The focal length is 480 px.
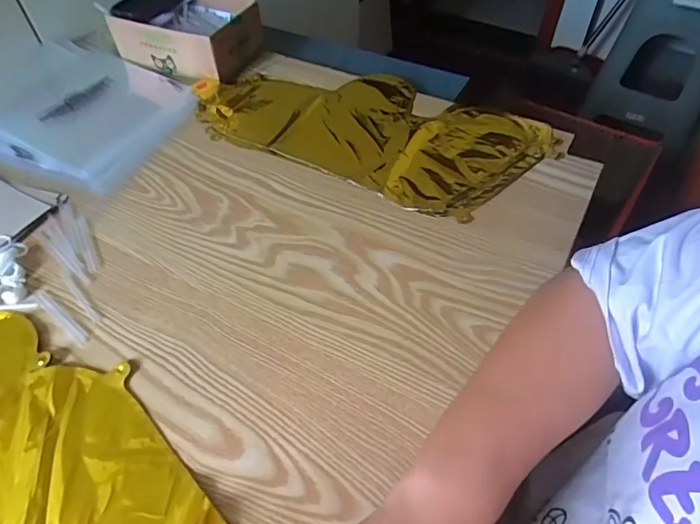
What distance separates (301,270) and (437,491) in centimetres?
25.3

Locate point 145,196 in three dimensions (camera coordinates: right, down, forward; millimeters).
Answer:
(-235, -75, 549)

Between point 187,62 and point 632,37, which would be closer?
point 187,62

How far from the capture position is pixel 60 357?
41.4cm

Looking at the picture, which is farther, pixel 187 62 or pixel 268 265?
pixel 187 62

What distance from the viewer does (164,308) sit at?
1.459 ft

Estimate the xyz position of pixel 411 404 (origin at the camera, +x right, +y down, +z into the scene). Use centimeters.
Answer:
(4.9, 11.4, 38.0)

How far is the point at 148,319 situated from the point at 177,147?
25.8cm

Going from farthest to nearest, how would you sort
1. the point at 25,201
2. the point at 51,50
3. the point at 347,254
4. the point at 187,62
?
the point at 51,50 → the point at 187,62 → the point at 25,201 → the point at 347,254

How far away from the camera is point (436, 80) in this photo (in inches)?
31.11

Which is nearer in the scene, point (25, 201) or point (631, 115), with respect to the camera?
point (25, 201)

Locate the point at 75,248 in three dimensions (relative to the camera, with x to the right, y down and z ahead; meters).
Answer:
(-0.285, -0.014, 0.496)

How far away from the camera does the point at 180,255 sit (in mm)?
488

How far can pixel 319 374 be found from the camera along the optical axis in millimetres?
399

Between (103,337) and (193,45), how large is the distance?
0.42 metres

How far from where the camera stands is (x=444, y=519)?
26.6cm

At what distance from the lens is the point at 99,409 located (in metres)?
0.38

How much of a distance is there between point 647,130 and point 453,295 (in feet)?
6.69

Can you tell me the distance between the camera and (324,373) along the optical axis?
0.40 meters

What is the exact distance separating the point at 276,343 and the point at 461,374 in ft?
0.53

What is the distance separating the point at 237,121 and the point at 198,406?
0.38 metres

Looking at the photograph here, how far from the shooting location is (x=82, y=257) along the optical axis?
1.603 feet

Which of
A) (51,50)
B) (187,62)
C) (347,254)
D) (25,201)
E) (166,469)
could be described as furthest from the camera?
(51,50)
